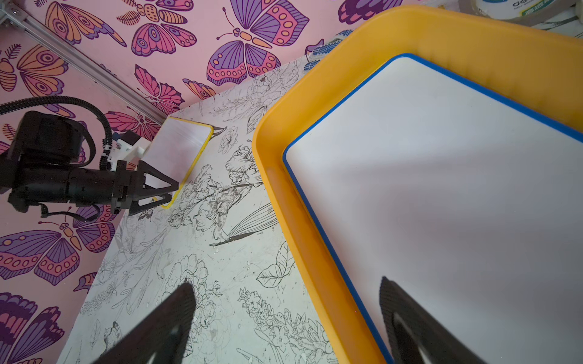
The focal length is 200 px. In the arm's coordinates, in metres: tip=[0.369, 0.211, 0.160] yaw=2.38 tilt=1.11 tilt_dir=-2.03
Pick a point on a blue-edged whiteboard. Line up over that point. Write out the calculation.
Blue-edged whiteboard: at (438, 178)
Spot straight below the gripper: (361, 306)
Error right in the image ≈ 0.093 m
Error up in the image ≈ 0.098 m
Image right, in the arm's axes = (cos(yaw), sin(yaw)) = (cos(2.38), sin(2.38)) = (-0.724, 0.690)
Image up, in the arm's axes = (-sin(yaw), cos(yaw)) = (-0.690, -0.724)
Move = error right · image right + error up · image up = 0.093 · (-0.724, 0.690) + 0.098 · (-0.690, -0.724) = (-0.135, -0.007) m
Goal = tip + move = (0.369, 0.211) + (-0.135, -0.007) = (0.234, 0.204) m
Distance to move = √((-0.135)² + (-0.007)²) = 0.135 m
Lined up before the move (within 0.02 m)? 0.135 ≥ 0.02, so no
